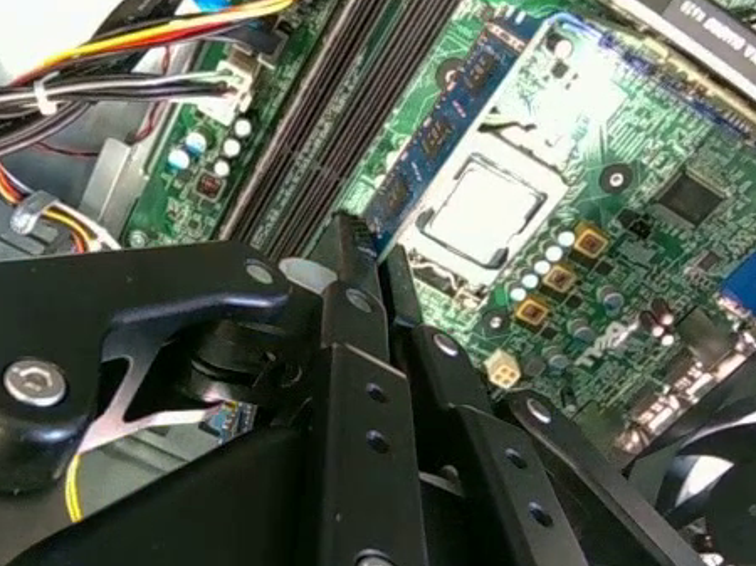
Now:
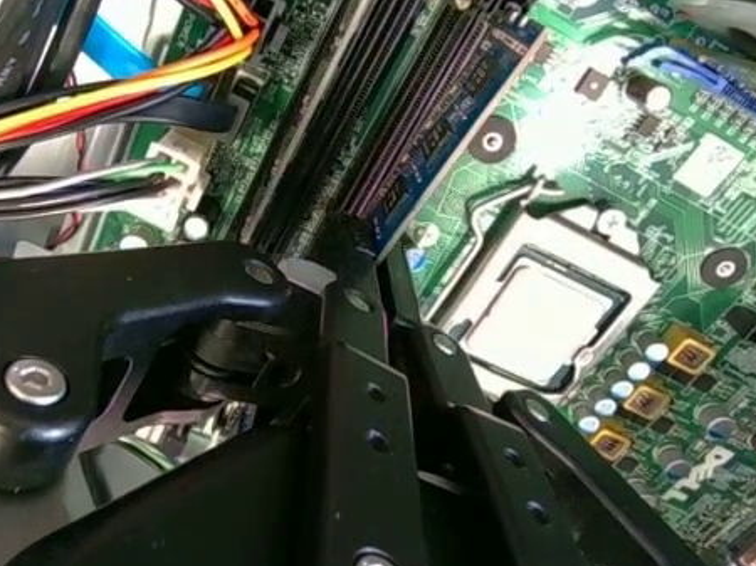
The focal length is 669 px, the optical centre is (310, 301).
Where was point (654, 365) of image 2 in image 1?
[566, 250]
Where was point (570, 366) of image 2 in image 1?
[505, 249]
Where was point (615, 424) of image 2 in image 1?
[538, 297]
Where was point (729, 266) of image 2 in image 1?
[619, 177]
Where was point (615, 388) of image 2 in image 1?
[537, 266]
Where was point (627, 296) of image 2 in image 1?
[545, 195]
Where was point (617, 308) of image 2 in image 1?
[538, 204]
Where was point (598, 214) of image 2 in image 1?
[526, 133]
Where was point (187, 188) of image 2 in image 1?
[240, 96]
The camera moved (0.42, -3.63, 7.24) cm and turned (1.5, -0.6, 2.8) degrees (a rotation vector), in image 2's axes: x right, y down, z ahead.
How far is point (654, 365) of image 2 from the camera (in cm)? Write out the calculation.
In image 1: (566, 250)
Lens distortion: small
Without the rotation = (566, 250) rotated by (-1.5, 0.6, -2.8) degrees = (571, 255)
Parallax in y = 255 - 365 = -110 px
Pixels from centre = 255 - 301 = -46 px
Depth = (focal length · move down - pixels from centre · move ahead) / parallax = (669 · (-3.63) - (-46) · 7.24) / (-110) = (-2428.47 - (-333.04)) / (-110) = -2095.43 / (-110) = 19.0 cm
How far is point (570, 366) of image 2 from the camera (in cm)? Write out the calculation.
In image 1: (505, 249)
Lens distortion: small
Without the rotation = (505, 249) rotated by (-1.5, 0.6, -2.8) degrees = (510, 257)
Parallax in y = 257 - 366 = -109 px
Pixels from centre = 257 - 301 = -44 px
Depth = (focal length · move down - pixels from centre · move ahead) / parallax = (669 · (-3.63) - (-44) · 7.24) / (-109) = (-2428.47 - (-318.56)) / (-109) = -2109.91 / (-109) = 19.4 cm
